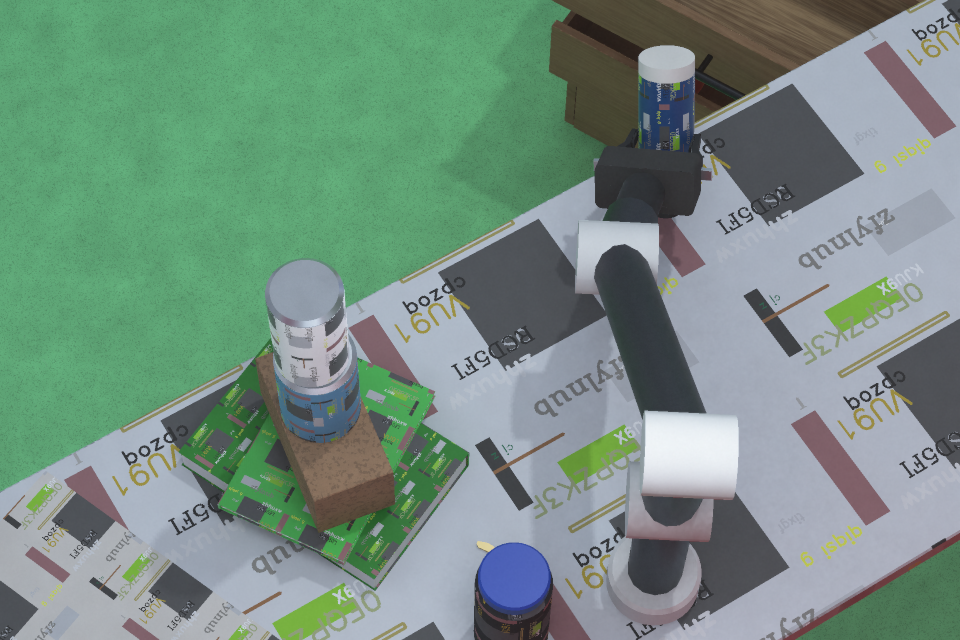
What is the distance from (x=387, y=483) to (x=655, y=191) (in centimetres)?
37.1

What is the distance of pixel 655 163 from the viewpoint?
7.404ft

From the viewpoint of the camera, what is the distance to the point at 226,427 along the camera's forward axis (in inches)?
89.51

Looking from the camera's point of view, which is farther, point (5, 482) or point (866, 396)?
point (5, 482)

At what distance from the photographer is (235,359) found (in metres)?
3.272

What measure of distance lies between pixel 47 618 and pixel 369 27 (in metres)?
1.511

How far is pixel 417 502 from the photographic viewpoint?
2.240 meters

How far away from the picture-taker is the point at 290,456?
2213 mm

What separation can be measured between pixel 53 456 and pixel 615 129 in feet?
2.970

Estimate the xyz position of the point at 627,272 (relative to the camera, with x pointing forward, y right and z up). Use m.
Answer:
(2.077, 0.129, 0.041)

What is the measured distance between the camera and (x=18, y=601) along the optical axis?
2.223 m

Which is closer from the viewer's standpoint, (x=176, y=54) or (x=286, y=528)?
(x=286, y=528)

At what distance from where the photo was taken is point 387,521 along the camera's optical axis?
223.1cm

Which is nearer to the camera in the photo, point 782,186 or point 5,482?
point 782,186

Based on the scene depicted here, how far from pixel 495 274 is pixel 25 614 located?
56.9 cm

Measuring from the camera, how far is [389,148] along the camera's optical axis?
11.255 feet

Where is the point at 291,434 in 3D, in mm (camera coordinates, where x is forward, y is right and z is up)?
(2176, -172, -105)
